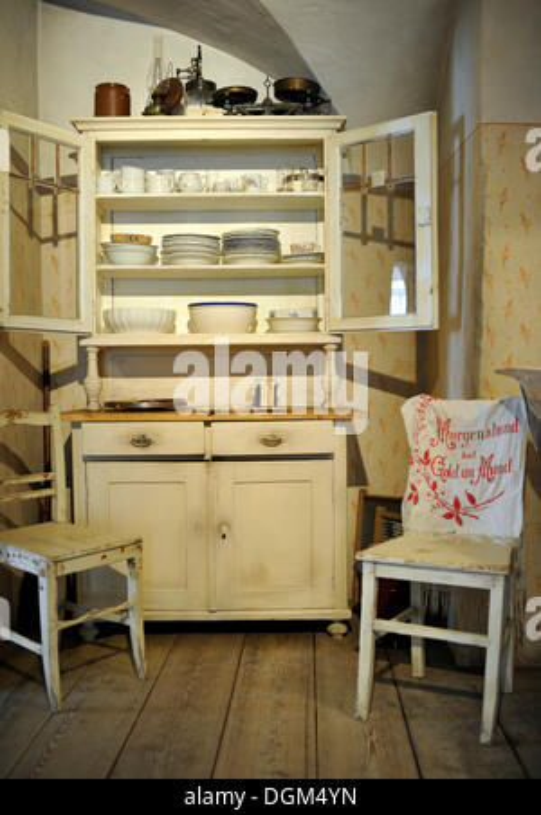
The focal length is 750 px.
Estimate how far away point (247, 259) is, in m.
3.115
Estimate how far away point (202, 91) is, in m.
3.223
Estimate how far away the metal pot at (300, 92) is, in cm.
305.5
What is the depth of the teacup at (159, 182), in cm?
311.1
